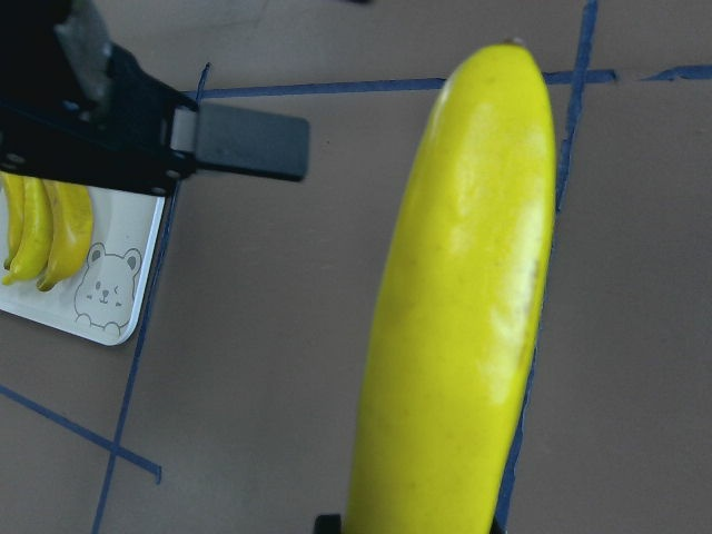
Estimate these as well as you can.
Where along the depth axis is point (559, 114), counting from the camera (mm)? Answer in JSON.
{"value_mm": 379}
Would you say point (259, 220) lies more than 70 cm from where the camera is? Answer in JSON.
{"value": false}
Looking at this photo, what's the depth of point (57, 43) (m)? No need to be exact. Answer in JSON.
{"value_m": 0.15}
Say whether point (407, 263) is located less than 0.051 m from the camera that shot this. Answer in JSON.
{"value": false}
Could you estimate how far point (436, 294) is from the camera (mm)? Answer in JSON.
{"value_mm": 102}
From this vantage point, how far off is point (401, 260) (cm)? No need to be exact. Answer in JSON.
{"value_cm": 11}
